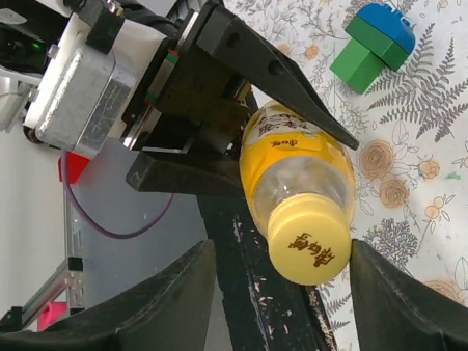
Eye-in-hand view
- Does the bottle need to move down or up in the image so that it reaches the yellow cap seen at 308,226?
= down
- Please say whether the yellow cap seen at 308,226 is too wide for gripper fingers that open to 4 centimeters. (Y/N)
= N.
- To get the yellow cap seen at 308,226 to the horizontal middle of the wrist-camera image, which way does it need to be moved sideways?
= left
